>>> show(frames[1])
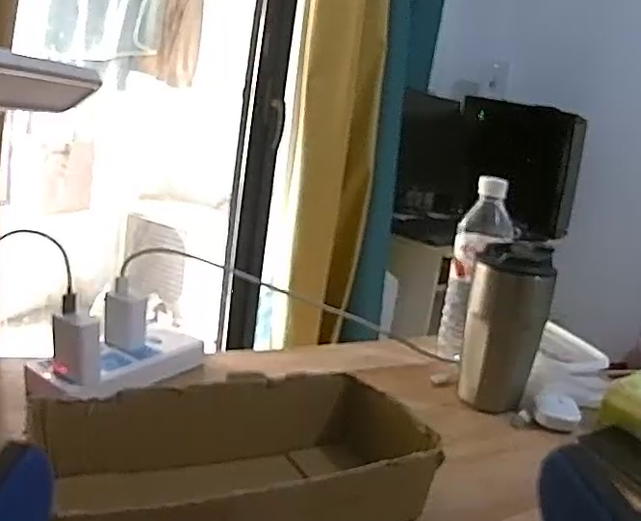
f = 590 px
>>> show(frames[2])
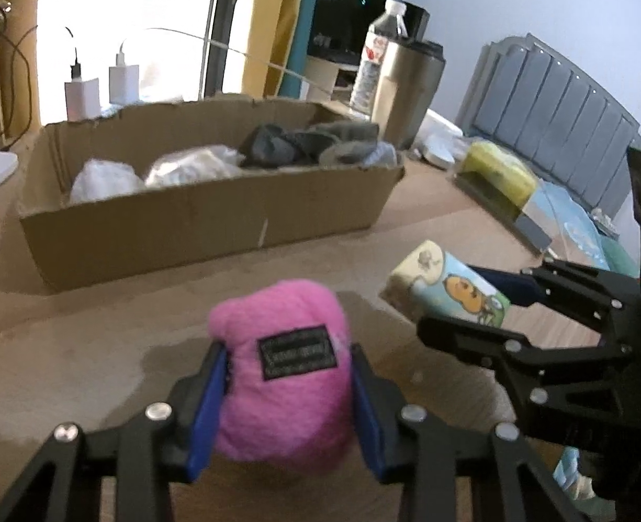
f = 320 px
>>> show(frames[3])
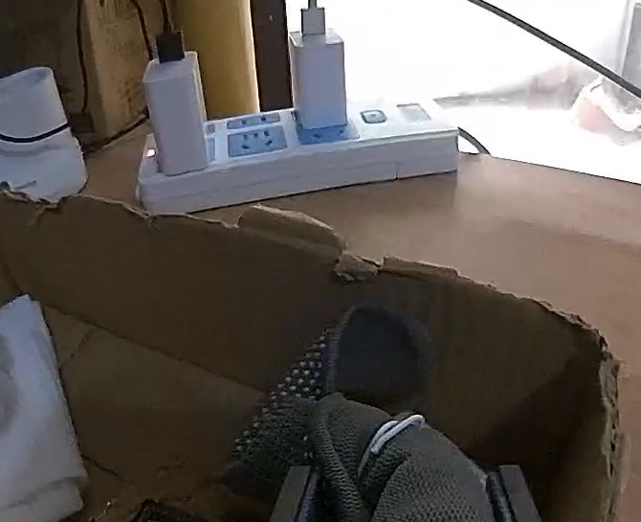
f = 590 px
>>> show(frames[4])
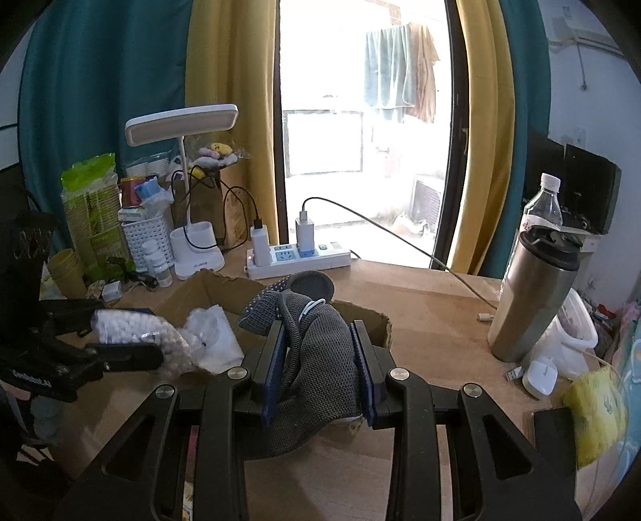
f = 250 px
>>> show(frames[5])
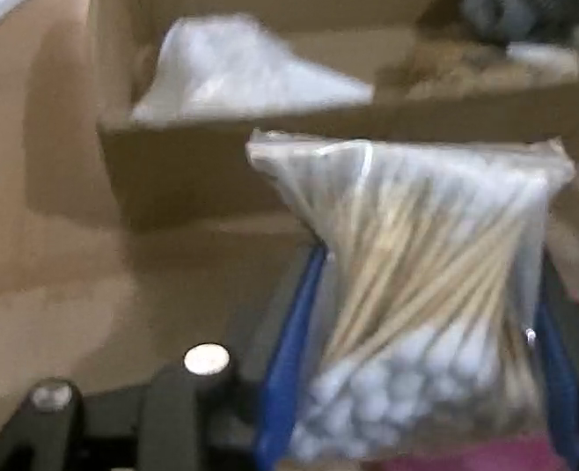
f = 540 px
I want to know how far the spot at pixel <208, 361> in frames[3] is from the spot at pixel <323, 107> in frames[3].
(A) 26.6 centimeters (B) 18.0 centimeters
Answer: (B) 18.0 centimeters
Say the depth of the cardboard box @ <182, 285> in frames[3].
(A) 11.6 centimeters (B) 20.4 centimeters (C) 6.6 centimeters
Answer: (B) 20.4 centimeters
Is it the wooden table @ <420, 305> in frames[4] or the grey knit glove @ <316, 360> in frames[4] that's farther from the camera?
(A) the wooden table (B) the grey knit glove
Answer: (A) the wooden table
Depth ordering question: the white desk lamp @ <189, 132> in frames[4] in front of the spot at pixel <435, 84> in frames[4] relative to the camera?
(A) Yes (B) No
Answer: (A) Yes
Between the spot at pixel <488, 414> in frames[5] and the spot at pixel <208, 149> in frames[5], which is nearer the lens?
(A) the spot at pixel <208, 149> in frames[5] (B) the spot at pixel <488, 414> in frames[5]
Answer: (B) the spot at pixel <488, 414> in frames[5]
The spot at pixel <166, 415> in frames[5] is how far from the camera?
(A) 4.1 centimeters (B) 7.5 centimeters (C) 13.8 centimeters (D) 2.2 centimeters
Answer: (B) 7.5 centimeters
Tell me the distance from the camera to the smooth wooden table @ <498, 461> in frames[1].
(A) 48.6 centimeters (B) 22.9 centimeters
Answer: (A) 48.6 centimeters
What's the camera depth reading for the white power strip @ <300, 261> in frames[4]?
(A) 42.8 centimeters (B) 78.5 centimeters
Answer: (A) 42.8 centimeters
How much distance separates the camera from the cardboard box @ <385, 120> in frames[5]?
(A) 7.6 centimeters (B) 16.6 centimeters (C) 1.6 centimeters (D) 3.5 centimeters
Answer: (B) 16.6 centimeters
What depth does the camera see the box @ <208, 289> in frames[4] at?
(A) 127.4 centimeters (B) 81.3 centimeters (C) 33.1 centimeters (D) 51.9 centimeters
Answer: (C) 33.1 centimeters
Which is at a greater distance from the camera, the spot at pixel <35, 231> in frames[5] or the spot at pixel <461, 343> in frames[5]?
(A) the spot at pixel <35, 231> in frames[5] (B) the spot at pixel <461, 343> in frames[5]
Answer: (A) the spot at pixel <35, 231> in frames[5]
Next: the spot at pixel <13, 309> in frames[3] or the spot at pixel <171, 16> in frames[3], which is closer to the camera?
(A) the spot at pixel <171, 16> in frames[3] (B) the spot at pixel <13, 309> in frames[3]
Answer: (B) the spot at pixel <13, 309> in frames[3]
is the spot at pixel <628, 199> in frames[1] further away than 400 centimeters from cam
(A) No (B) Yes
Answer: (A) No
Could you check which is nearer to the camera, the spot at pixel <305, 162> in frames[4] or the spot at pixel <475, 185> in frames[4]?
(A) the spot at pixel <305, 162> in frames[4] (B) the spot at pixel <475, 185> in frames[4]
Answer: (B) the spot at pixel <475, 185> in frames[4]
